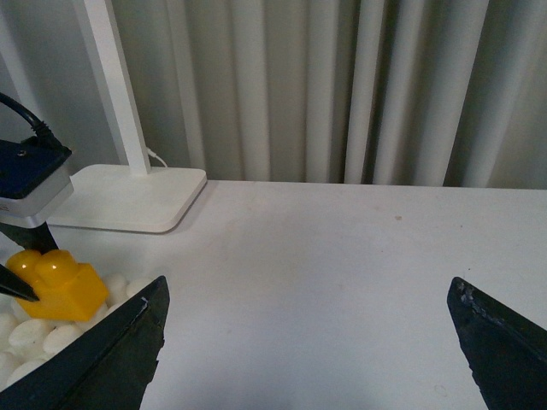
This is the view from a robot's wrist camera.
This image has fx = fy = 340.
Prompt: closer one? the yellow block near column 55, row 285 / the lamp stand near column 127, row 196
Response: yellow block

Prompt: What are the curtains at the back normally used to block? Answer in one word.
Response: Light

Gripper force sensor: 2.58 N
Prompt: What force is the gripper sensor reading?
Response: 2.58 N

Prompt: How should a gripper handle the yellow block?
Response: Grip it gently by its opposite sides and lift it straight up so that it doesn't slip or knock the piece beneath it.

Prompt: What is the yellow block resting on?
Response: The yellow block is on a white, bumpy, studded piece.

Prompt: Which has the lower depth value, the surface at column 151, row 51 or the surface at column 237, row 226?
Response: surface at column 237, row 226

